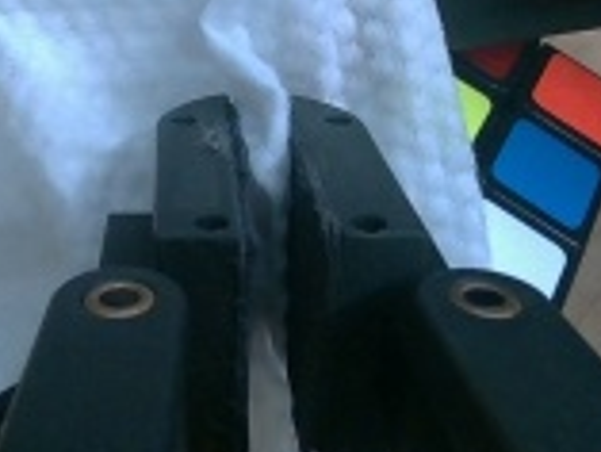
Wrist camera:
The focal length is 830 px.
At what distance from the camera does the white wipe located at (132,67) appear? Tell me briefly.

In camera coordinates, the white wipe located at (132,67) has a depth of 3.4 inches.

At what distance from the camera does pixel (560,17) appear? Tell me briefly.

In camera coordinates, pixel (560,17) has a depth of 4.7 inches.

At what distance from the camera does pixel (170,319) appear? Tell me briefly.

In camera coordinates, pixel (170,319) has a depth of 2.4 inches.

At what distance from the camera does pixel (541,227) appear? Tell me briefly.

In camera coordinates, pixel (541,227) has a depth of 4.7 inches.

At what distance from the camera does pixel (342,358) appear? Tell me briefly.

In camera coordinates, pixel (342,358) has a depth of 2.7 inches.

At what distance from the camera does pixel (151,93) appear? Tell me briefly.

In camera coordinates, pixel (151,93) has a depth of 3.4 inches.

